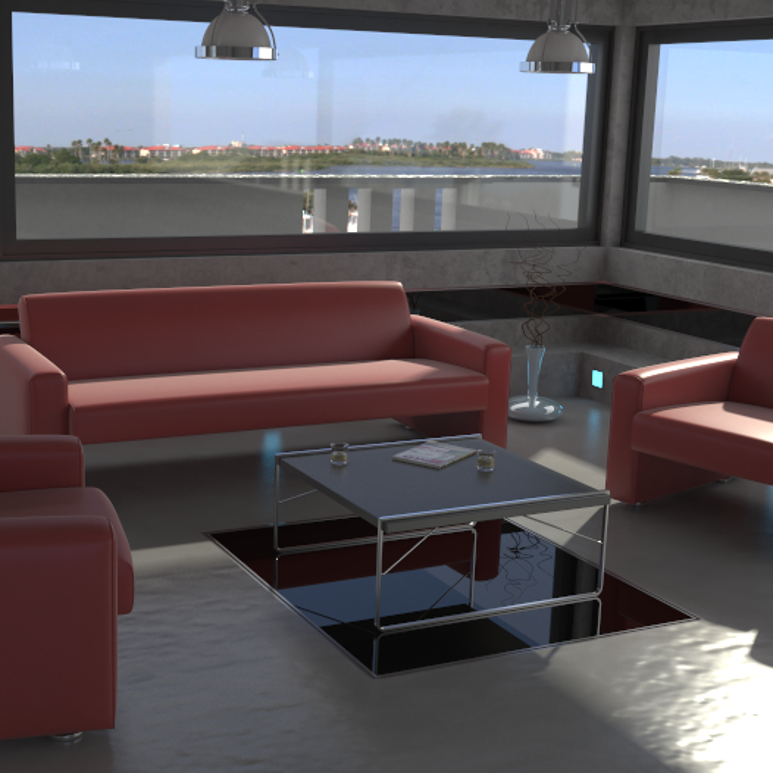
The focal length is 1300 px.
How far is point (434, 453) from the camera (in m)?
5.566
